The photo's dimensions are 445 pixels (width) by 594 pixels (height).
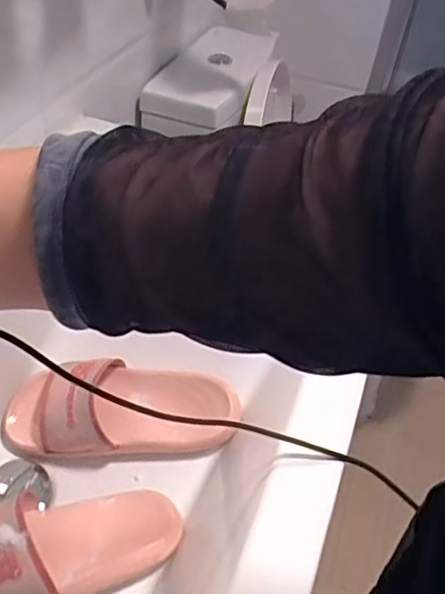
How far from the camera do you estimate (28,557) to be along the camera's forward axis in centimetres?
53.6

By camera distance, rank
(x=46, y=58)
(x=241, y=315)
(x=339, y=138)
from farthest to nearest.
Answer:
(x=46, y=58)
(x=241, y=315)
(x=339, y=138)

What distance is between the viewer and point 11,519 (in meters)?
0.55

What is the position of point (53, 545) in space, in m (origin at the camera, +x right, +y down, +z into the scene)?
(-0.161, 0.235, 0.596)

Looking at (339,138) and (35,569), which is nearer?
(339,138)

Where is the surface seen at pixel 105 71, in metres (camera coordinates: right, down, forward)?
(-0.195, -0.377, 0.981)

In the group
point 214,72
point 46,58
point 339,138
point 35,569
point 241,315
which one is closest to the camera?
point 339,138

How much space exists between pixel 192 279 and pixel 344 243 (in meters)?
0.07

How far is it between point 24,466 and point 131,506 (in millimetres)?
147

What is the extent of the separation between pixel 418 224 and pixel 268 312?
0.07 meters

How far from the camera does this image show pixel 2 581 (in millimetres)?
525

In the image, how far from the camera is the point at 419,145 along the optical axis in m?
0.19

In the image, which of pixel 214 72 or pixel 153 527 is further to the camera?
pixel 214 72

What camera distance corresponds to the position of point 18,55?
0.75 metres

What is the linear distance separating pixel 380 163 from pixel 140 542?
19.69 inches

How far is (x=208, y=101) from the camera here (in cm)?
107.0

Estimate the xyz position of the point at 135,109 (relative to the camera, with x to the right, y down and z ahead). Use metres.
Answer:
(-0.163, -0.350, 1.105)

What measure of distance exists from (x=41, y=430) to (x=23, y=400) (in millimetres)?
40

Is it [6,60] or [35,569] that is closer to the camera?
[35,569]

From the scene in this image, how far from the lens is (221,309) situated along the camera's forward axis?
9.95 inches

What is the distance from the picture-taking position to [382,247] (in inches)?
7.97

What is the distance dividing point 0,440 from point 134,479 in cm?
16.2

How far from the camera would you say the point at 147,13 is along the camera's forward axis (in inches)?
40.73
